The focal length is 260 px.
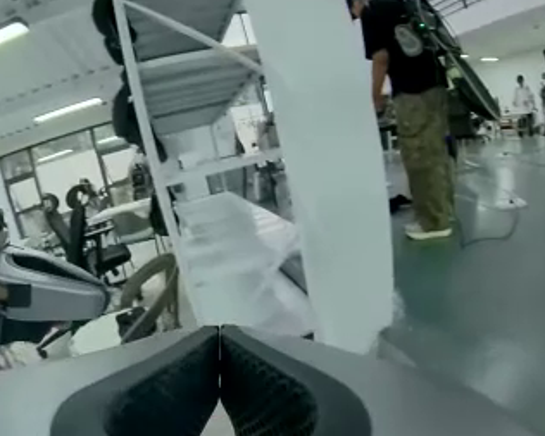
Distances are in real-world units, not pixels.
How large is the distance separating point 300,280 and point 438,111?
51.64 inches

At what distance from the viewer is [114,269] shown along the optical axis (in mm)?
2021

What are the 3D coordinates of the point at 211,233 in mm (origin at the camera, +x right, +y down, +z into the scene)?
(-353, 94, 1484)

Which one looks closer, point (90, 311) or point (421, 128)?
point (90, 311)

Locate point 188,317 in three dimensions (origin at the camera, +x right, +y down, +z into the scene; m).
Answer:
(-0.565, 0.711, 1.712)

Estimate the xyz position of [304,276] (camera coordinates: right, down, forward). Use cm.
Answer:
(20.4, 36.9, 165.0)

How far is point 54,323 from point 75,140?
4881 mm

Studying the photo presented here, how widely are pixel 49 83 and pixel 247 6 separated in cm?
367.2

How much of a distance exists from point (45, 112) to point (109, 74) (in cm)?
114.2

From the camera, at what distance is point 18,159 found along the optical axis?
309.7 centimetres

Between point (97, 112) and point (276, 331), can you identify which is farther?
point (97, 112)

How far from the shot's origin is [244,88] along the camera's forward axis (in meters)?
1.412

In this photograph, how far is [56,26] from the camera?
1.621m

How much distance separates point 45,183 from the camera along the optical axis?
3449 mm

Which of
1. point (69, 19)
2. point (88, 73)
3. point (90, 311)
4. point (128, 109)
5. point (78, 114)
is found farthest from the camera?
point (78, 114)

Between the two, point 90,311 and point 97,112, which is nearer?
point 90,311

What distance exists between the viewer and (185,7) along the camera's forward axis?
99.4cm

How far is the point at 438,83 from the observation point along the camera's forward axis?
4.373 ft

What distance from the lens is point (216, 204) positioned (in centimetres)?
216.8

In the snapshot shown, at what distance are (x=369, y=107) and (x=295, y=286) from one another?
3.747 feet

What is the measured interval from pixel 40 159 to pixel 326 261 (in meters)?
4.935

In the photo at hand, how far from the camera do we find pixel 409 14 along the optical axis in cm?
118.5

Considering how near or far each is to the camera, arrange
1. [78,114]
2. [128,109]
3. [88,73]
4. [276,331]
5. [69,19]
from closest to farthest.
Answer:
[128,109] → [276,331] → [69,19] → [88,73] → [78,114]
